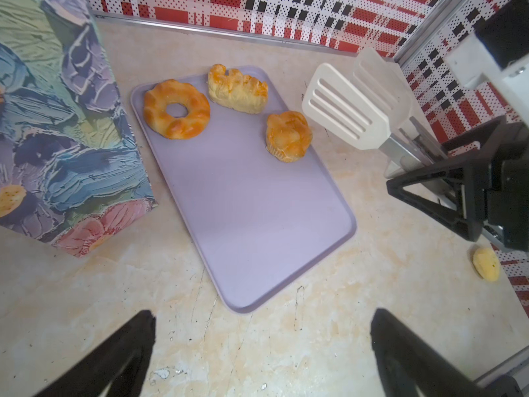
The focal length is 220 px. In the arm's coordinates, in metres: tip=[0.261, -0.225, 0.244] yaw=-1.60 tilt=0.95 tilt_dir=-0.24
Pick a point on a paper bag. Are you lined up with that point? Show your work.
Paper bag: at (26, 120)
Where the gripper would land if it went straight down: (211, 316)
Error right in the image ≈ -0.135 m
Error up in the image ≈ 0.101 m
Image right, in the arm's axes = (cos(yaw), sin(yaw)) = (cos(-1.60), sin(-1.60)) = (-0.029, -1.000)
Image up, in the arm's axes = (-sin(yaw), cos(yaw)) = (1.000, -0.029)
Move = error right × image right + error up × image up = -0.135 × (-0.029, -1.000) + 0.101 × (1.000, -0.029) = (0.105, 0.132) m
Target = tip + move = (0.261, -0.225) + (0.105, 0.132) = (0.366, -0.093) m
Length of the move = √(0.105² + 0.132²) = 0.169 m
Lined up (within 0.02 m)? 0.169 ≥ 0.02, so no
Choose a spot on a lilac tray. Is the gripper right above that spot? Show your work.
Lilac tray: at (249, 213)
Where the gripper would land if it went straight down: (211, 316)
Error right in the image ≈ 0.047 m
Error up in the image ≈ 0.138 m
Image right, in the arm's axes = (cos(yaw), sin(yaw)) = (cos(-1.60), sin(-1.60)) = (-0.029, -1.000)
Image up, in the arm's axes = (-sin(yaw), cos(yaw)) = (1.000, -0.029)
Move = error right × image right + error up × image up = 0.047 × (-0.029, -1.000) + 0.138 × (1.000, -0.029) = (0.137, -0.051) m
Target = tip + move = (0.261, -0.225) + (0.137, -0.051) = (0.398, -0.276) m
Length of the move = √(0.137² + (-0.051)²) = 0.146 m
Lined up (within 0.02 m)? 0.146 ≥ 0.02, so no
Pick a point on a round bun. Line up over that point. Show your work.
Round bun: at (289, 136)
Where the gripper would land if it went straight down: (211, 316)
Error right in the image ≈ 0.101 m
Error up in the image ≈ 0.254 m
Image right, in the arm's axes = (cos(yaw), sin(yaw)) = (cos(-1.60), sin(-1.60)) = (-0.029, -1.000)
Image up, in the arm's axes = (-sin(yaw), cos(yaw)) = (1.000, -0.029)
Move = error right × image right + error up × image up = 0.101 × (-0.029, -1.000) + 0.254 × (1.000, -0.029) = (0.251, -0.108) m
Target = tip + move = (0.261, -0.225) + (0.251, -0.108) = (0.512, -0.333) m
Length of the move = √(0.251² + (-0.108)²) = 0.273 m
Lined up before moving (within 0.02 m)? 0.273 ≥ 0.02, so no
